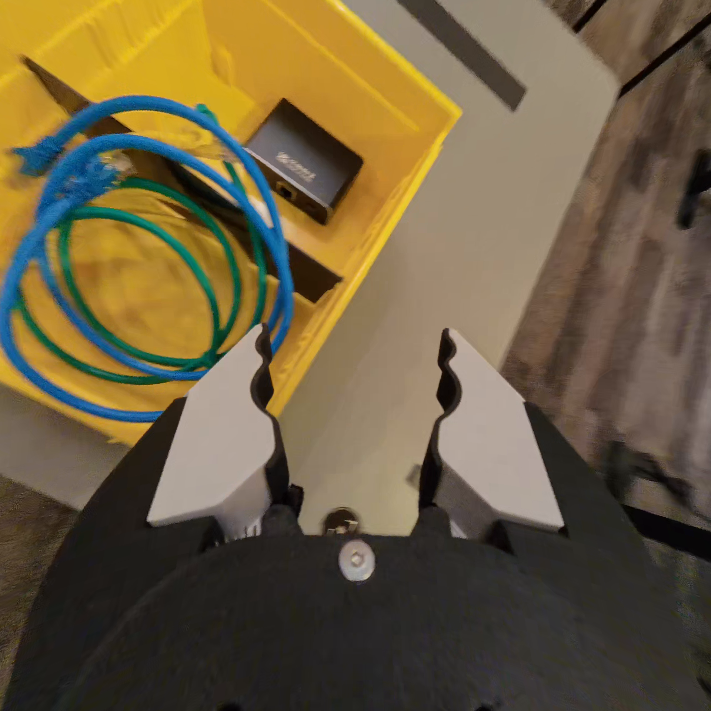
Q1. Estimate the extra distance from the camera to pixel (623, 146) compared with pixel (5, 469). Tell me briefly.
A1. 52.1 inches.

Q2. Between the switch at pixel (304, 161) and the divider at pixel (307, 277), how far is it? Tell me briefly.
A2. Straight line: 4.2 inches.

Q3. Depth estimate for the switch at pixel (304, 161), please. Tell me briefly.
A3. About 9.7 inches from the camera.

